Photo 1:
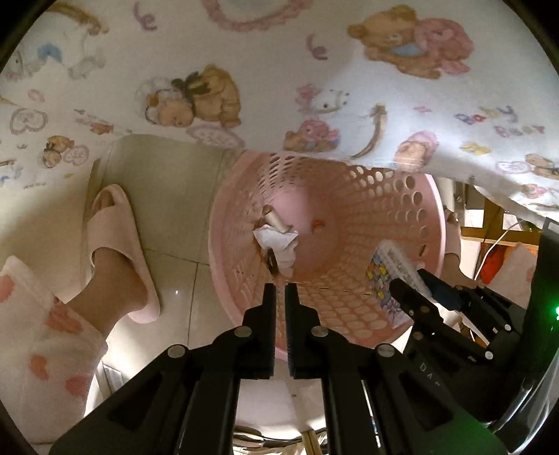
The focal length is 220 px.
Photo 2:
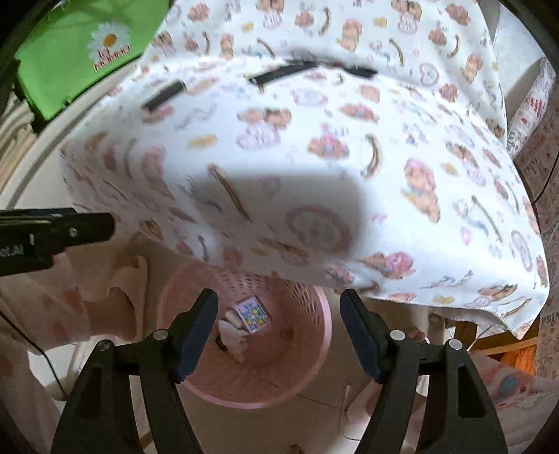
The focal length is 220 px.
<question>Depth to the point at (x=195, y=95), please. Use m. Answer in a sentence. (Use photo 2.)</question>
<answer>The point at (x=195, y=95) lies at roughly 0.159 m from the camera.</answer>
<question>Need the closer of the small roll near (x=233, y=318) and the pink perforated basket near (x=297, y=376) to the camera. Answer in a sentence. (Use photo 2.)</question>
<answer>Looking at the small roll near (x=233, y=318) and the pink perforated basket near (x=297, y=376), what sits nearer the lens is the pink perforated basket.</answer>
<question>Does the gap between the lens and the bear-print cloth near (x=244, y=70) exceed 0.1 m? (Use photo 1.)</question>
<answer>No.</answer>
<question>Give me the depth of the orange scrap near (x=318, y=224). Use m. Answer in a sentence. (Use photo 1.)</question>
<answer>The picture puts the orange scrap near (x=318, y=224) at a depth of 0.385 m.</answer>
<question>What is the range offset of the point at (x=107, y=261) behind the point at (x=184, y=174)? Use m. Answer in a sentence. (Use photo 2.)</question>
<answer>The front-to-back separation from the point at (x=184, y=174) back to the point at (x=107, y=261) is 0.345 m.</answer>
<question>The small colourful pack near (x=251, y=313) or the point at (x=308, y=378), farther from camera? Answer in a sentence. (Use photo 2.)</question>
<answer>Ranking the small colourful pack near (x=251, y=313) and the point at (x=308, y=378) by depth, the farther comes out as the small colourful pack near (x=251, y=313).</answer>
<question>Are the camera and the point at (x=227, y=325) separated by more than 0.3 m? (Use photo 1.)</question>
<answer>Yes.</answer>
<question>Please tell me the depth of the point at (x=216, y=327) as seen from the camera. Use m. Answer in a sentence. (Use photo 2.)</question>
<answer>The point at (x=216, y=327) has a depth from the camera of 0.437 m.</answer>
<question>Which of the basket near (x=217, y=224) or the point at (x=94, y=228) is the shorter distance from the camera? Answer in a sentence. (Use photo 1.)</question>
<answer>Between the basket near (x=217, y=224) and the point at (x=94, y=228), the one more in the foreground is the basket near (x=217, y=224).</answer>
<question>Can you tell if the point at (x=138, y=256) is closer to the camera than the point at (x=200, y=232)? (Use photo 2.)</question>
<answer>No.</answer>
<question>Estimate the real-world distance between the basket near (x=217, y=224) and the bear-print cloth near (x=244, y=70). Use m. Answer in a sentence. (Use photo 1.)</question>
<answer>The basket near (x=217, y=224) and the bear-print cloth near (x=244, y=70) are 0.123 m apart.</answer>
